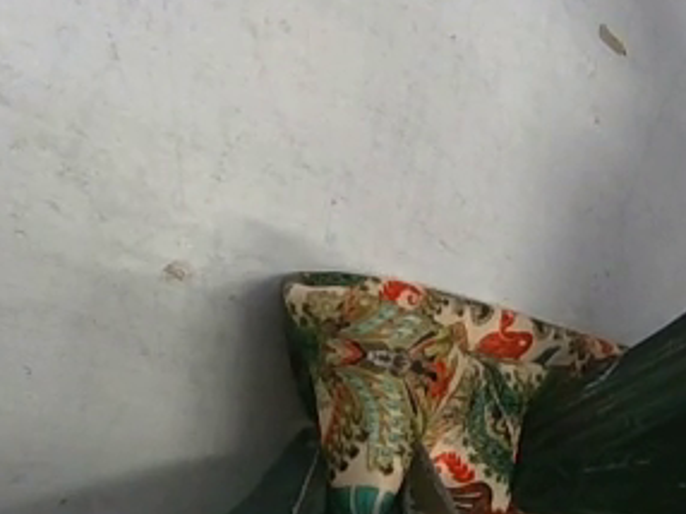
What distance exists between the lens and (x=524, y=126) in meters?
0.19

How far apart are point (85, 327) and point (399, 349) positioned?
0.150ft

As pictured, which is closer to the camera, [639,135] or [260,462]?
[260,462]

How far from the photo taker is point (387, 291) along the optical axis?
0.489ft

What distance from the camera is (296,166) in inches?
5.84

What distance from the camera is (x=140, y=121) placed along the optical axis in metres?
0.13

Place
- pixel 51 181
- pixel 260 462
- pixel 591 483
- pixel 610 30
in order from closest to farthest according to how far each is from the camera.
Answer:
pixel 51 181 < pixel 260 462 < pixel 591 483 < pixel 610 30

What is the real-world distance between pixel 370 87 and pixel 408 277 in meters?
0.03

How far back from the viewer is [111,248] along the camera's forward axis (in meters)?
0.13

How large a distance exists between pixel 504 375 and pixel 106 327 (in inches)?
3.01

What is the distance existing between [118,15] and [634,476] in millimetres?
115

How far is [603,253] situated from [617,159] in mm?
22

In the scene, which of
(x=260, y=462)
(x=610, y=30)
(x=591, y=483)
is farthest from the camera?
(x=610, y=30)

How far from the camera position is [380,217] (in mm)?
162

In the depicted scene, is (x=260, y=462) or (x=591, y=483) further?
(x=591, y=483)

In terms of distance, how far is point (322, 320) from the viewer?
13.8 cm

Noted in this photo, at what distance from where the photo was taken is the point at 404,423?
13.0 cm

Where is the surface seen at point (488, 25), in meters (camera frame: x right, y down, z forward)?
(0.027, -0.043, 0.180)

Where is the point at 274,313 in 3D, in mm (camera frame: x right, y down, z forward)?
(-10, 9, 146)

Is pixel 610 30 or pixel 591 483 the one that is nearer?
pixel 591 483

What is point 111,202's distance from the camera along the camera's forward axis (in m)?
0.13

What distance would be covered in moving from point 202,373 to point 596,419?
0.07 metres

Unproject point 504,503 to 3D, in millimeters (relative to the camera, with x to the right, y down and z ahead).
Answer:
(30, 46, 170)
